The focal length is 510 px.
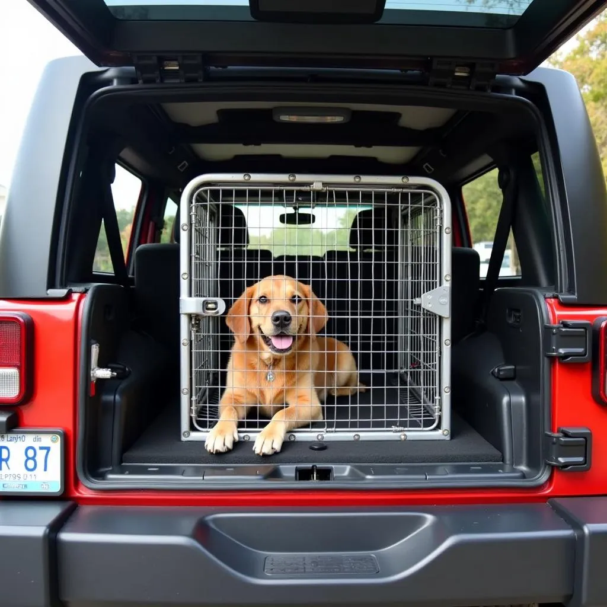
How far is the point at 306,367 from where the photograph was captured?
288 cm

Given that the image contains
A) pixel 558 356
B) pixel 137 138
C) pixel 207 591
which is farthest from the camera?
pixel 137 138

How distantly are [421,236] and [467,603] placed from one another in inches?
71.1

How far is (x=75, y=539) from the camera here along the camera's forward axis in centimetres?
155

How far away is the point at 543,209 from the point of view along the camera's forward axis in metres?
2.41

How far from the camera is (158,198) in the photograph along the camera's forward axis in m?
4.22

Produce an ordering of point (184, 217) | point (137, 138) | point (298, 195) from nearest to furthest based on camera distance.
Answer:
1. point (184, 217)
2. point (137, 138)
3. point (298, 195)

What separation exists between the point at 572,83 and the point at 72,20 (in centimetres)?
184

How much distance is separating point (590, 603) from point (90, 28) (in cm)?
240

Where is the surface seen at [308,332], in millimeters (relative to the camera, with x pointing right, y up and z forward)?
(28, -160, 2812)

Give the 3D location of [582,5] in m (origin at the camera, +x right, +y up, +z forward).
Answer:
(0.84, 0.90, 1.52)

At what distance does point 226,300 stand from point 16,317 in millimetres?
1764

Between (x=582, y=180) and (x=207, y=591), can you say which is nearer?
(x=207, y=591)

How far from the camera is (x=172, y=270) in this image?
2.98 metres

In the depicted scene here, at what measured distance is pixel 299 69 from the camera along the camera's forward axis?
6.36 feet

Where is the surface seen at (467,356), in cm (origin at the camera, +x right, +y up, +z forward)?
(85, -28, 263)

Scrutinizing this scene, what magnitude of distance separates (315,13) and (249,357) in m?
1.73

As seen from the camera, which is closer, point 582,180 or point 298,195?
point 582,180

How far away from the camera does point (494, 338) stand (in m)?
2.45

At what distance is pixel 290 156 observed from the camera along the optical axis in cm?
375

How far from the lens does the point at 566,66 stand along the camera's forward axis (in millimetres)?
13906

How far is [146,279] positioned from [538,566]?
232cm
